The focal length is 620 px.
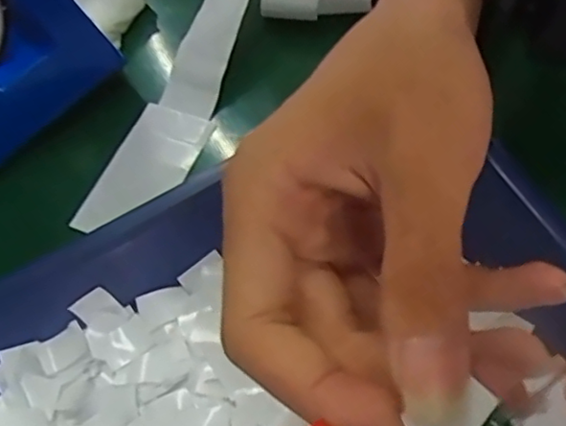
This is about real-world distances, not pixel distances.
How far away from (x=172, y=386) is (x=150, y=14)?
0.222m

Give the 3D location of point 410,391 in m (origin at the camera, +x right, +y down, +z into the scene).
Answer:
(0.027, 0.038, 0.131)

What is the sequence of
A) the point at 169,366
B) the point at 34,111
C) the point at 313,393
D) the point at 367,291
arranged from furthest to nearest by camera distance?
the point at 34,111 → the point at 169,366 → the point at 367,291 → the point at 313,393

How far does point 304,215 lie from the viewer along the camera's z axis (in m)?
0.161

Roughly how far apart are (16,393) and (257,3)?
21.6cm

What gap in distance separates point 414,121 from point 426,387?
0.064m

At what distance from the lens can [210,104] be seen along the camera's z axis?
318 millimetres

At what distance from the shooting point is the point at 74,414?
24.7 centimetres

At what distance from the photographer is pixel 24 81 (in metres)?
0.290

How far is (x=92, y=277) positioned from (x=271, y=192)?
13.2 cm

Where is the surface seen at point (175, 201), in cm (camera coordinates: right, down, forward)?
(-4.4, -0.5, 25.7)

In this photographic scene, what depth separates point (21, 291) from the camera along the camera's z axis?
253mm

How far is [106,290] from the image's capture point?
260 millimetres

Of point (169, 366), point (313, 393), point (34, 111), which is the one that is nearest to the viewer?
point (313, 393)

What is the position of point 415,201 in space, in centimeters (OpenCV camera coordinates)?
(3.1, -0.3, 14.4)

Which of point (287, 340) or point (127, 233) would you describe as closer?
point (287, 340)

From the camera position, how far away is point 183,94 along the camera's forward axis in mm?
323

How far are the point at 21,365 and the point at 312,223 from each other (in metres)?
0.155

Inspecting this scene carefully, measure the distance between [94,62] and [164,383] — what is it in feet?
0.527

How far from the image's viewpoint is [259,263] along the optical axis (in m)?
0.152

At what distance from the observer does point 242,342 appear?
151mm

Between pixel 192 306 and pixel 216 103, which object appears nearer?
pixel 192 306

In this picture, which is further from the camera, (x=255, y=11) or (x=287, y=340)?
(x=255, y=11)
